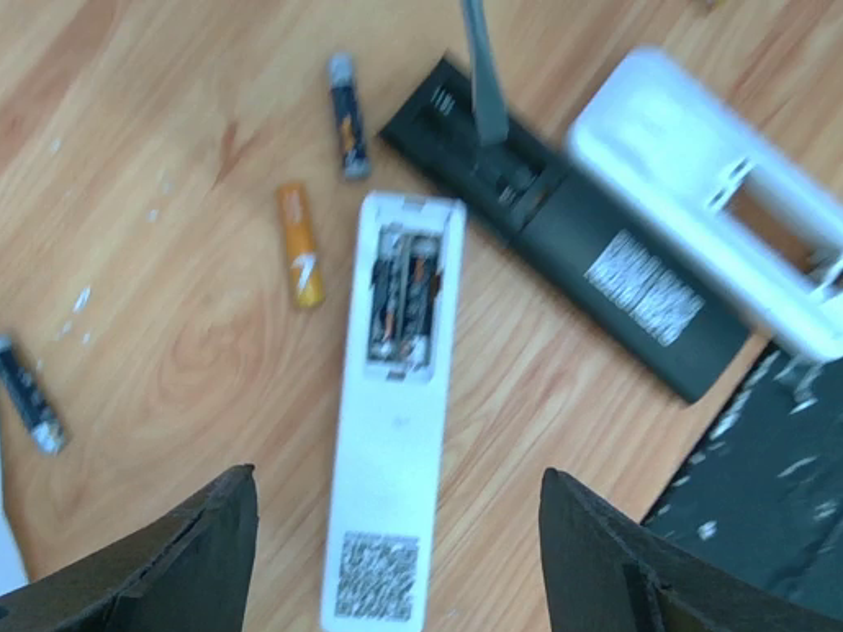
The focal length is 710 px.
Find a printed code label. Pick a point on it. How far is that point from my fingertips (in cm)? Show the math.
Where the fingertips would meet: pixel (397, 482), depth ≈ 14.9 cm
Printed code label: pixel (629, 274), depth ≈ 25.0 cm
Ahead = object depth − fingertip depth = 25.0 − 14.9 = 10.1 cm
Right of the fingertips ≈ 8.1 cm
Down from the fingertips ≈ -6.2 cm
Straight-line distance = √(ahead² + right² + down²) = √(10.1² + 8.1² + (-6.2)²) = 14.4 cm
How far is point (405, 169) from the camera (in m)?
0.255
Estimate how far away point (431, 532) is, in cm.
23.8
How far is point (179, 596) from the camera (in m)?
0.095
